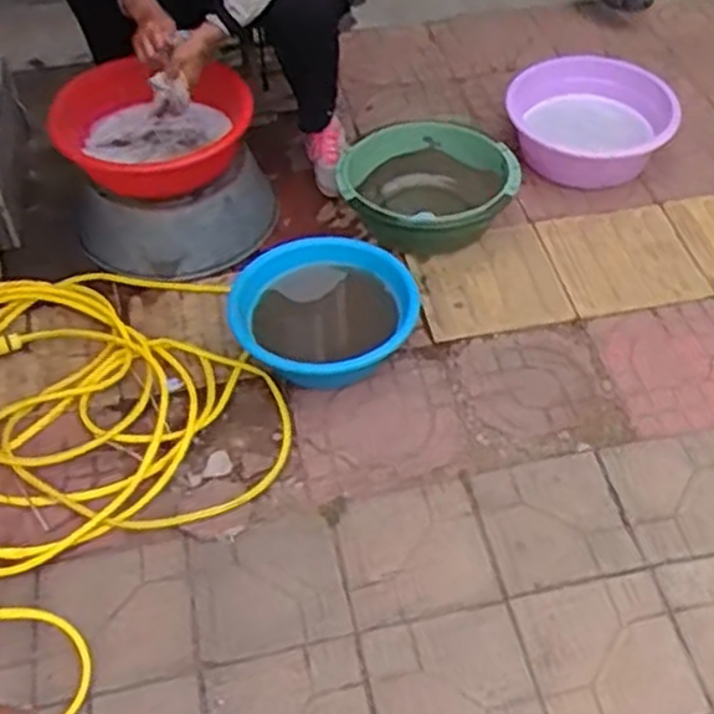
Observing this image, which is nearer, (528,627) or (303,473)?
(528,627)

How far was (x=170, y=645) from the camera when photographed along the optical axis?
1.335m

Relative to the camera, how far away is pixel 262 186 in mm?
1782

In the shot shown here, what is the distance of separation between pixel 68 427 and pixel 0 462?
0.390ft

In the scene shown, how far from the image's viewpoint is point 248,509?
1.480 meters

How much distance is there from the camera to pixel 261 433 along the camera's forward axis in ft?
5.133

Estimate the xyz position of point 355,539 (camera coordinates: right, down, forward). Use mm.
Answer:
(-1, 290, 1439)

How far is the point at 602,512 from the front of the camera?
1.463 m

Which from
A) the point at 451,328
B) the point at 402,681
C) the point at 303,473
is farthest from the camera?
the point at 451,328

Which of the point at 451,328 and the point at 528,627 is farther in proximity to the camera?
the point at 451,328

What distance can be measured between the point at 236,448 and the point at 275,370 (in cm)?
15.2

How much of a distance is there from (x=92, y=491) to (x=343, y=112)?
107.6 cm

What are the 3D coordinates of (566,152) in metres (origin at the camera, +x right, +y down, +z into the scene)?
(0.448, -0.436, 1.919)

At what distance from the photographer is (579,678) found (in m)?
1.277

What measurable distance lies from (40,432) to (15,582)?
26.6 cm

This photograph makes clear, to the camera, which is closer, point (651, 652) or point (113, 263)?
point (651, 652)

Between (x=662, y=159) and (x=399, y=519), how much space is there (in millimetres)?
1041

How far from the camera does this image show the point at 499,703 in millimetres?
1252

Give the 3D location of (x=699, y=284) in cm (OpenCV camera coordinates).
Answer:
(67.6, -14.2, 176.0)

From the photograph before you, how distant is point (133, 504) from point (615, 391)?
0.853 metres

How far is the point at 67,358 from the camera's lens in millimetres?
1669

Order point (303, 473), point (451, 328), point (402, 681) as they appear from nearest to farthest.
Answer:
point (402, 681) → point (303, 473) → point (451, 328)

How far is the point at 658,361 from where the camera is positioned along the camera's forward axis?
1.638 metres
